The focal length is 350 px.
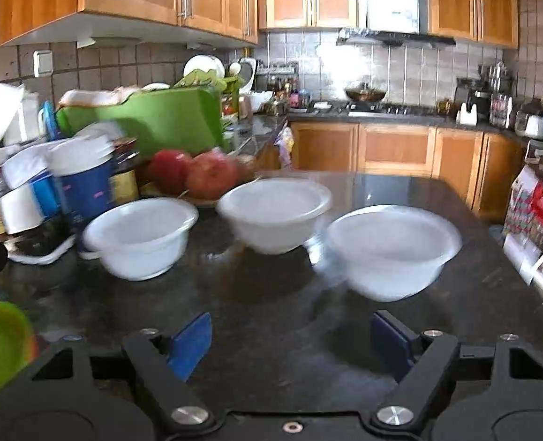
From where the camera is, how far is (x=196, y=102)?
0.65 m

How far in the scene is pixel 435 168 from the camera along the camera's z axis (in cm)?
245.4

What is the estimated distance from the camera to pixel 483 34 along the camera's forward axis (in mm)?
2138

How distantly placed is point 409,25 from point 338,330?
273.1 centimetres

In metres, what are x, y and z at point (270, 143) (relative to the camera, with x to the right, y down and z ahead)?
(-0.008, -0.398, 1.774)

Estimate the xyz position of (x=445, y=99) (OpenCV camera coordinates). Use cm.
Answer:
(154.3, -110.9, 273.8)

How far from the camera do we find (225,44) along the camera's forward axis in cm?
229.5

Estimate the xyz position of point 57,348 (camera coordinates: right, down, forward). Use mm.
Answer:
(-57, 33, 75)

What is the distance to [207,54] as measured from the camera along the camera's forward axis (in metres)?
2.31

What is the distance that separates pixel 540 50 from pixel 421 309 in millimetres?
2741

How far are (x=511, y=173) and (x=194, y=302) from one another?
284.8 centimetres

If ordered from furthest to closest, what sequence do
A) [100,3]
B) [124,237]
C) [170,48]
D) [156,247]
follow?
[170,48] > [100,3] > [124,237] > [156,247]

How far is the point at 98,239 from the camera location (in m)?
0.36

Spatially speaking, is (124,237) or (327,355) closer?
(327,355)

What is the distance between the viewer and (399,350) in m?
0.09

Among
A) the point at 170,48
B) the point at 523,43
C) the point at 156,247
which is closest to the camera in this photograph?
the point at 156,247

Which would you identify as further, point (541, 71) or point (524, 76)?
point (524, 76)

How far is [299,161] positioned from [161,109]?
2018 mm

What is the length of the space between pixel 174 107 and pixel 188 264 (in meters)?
0.39

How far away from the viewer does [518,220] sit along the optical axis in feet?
6.53

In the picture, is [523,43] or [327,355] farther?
[523,43]

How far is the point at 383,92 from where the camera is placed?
8.274ft

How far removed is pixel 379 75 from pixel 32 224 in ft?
9.73
